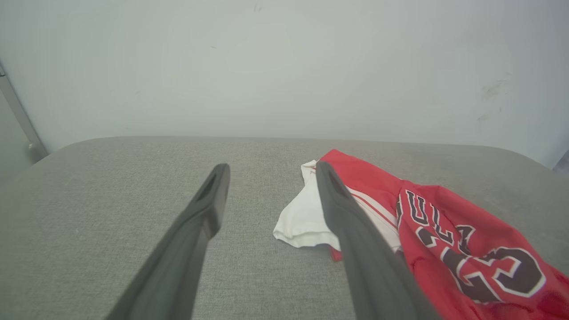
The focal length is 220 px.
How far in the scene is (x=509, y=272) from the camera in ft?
0.521

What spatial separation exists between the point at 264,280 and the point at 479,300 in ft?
0.596

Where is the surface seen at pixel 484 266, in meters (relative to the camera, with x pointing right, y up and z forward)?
(0.168, -0.095, 0.173)

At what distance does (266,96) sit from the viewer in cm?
60.1

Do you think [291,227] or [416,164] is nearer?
[291,227]

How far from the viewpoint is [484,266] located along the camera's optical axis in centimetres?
17.2

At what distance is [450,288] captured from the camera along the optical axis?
18.5 cm

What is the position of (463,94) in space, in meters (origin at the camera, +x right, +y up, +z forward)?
(0.554, 0.180, 0.649)

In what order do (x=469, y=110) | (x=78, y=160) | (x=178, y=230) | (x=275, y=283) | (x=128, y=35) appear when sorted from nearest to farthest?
(x=178, y=230) → (x=275, y=283) → (x=78, y=160) → (x=128, y=35) → (x=469, y=110)

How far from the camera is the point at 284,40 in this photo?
53.6cm

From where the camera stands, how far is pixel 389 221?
25.3cm

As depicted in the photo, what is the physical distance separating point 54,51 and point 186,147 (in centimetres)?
45.6

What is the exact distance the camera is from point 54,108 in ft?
1.882

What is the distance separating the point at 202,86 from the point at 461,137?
0.847 meters

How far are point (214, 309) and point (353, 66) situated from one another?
595mm

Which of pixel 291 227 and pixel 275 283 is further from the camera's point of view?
pixel 291 227

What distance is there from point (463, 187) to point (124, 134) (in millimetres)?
822

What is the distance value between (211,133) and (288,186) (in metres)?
0.401

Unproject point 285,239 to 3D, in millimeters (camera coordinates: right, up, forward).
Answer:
(3, -97, 243)

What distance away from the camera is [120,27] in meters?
0.493

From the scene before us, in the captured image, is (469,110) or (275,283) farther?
(469,110)

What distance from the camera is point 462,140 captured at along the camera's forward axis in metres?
0.734

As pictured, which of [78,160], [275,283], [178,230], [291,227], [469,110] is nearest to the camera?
[178,230]
